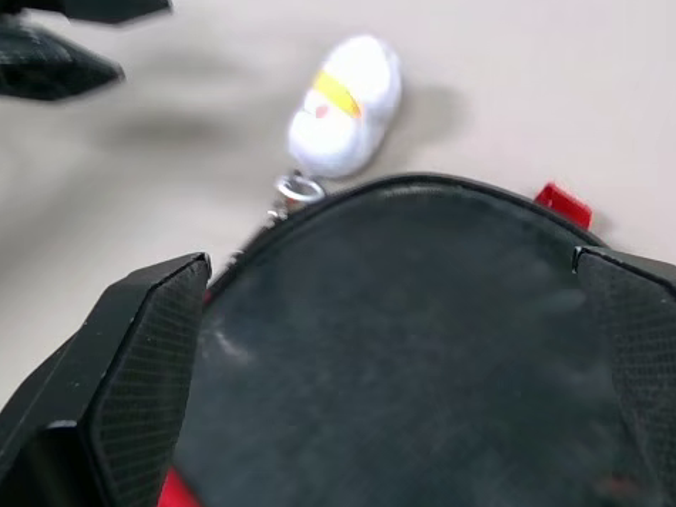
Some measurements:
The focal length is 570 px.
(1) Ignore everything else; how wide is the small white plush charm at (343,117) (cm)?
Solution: About 4.5 cm
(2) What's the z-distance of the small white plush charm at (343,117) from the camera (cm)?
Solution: About 28.2 cm
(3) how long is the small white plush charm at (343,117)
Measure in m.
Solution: About 0.081 m
